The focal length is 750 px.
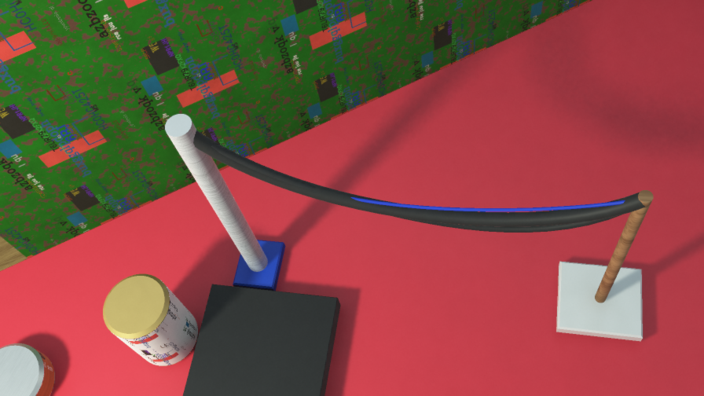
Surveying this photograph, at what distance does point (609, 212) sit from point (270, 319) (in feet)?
1.322

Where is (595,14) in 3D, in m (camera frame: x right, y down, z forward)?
(0.341, -0.257, 1.056)

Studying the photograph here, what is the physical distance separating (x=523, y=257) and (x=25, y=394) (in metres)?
0.595

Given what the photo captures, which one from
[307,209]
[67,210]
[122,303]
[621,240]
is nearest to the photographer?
[621,240]

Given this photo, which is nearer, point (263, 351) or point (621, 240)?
point (621, 240)

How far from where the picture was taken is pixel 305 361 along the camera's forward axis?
2.765 feet

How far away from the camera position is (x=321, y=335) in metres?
0.855

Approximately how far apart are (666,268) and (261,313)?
47.1 cm

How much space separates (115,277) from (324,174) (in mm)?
295

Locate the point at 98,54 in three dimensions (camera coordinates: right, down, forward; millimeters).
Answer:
(-345, -195, 1028)

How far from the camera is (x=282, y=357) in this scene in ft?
2.783

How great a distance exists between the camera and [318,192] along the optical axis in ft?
2.373

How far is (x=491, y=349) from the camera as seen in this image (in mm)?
849

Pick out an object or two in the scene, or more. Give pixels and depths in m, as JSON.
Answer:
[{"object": "can", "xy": [150, 320], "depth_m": 0.798}]

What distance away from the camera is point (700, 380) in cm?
80.5

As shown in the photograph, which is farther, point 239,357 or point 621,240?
point 239,357

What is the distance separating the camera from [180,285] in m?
0.936

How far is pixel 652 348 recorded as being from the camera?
0.828m
